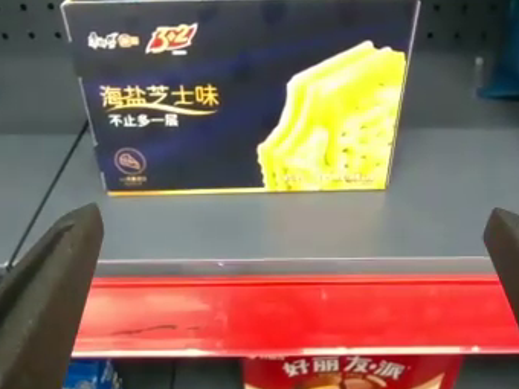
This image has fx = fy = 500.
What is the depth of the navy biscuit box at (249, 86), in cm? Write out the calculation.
Real size ≈ 16.9 cm
Opposite edges: (83, 90), (403, 83)
Size in pixels = √((403 - 83)² + (90 - 83)²) = 320 px
Distance = focal length · real size / size in pixels = 500 · 16.9 / 320 = 26.4 cm
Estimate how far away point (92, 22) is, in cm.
24.4
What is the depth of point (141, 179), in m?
0.286
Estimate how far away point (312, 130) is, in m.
0.273
